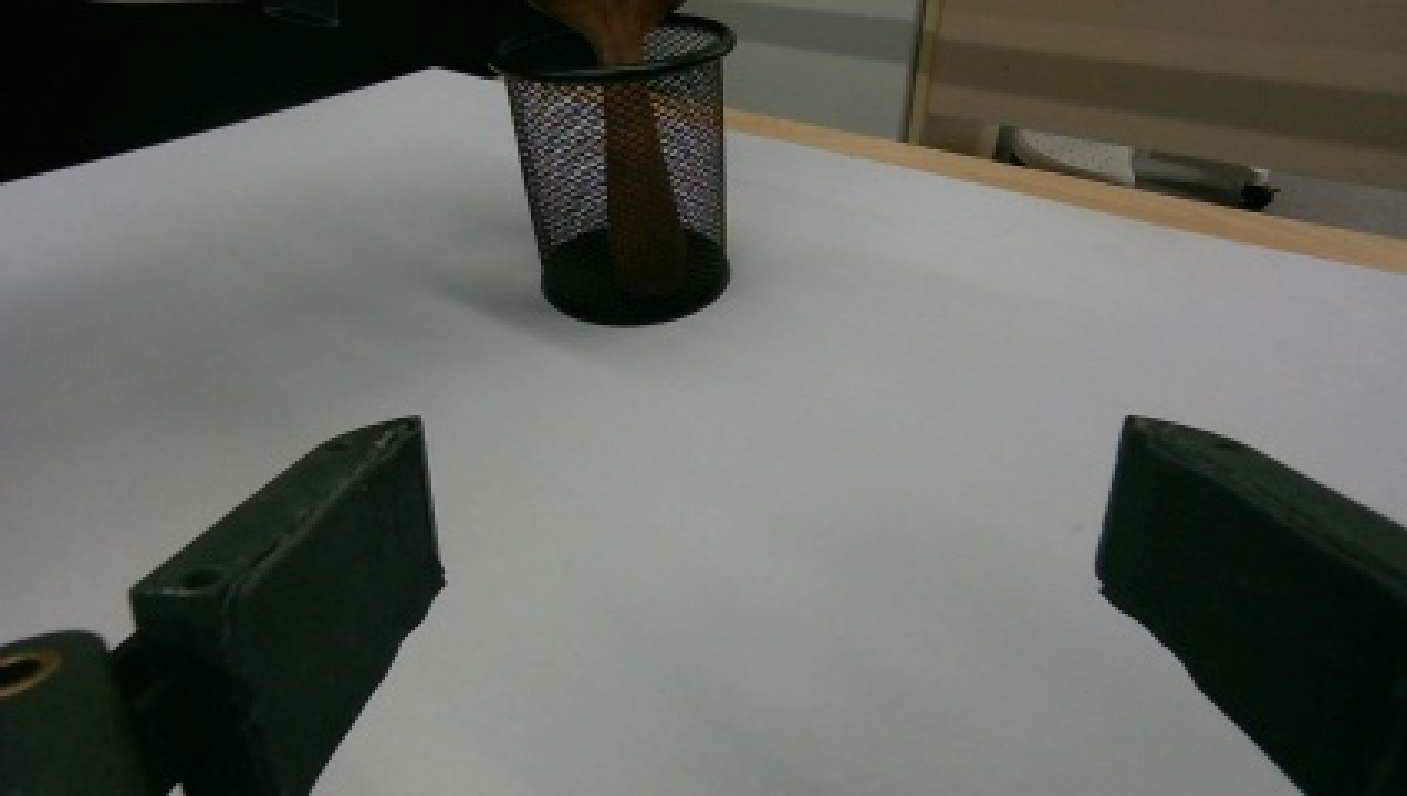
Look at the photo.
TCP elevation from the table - 82mm
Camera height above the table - 157mm
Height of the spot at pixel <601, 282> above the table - 17mm
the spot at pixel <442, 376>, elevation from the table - 0mm
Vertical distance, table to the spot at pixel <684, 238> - 30mm
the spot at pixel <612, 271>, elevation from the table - 22mm
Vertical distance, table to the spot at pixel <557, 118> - 81mm
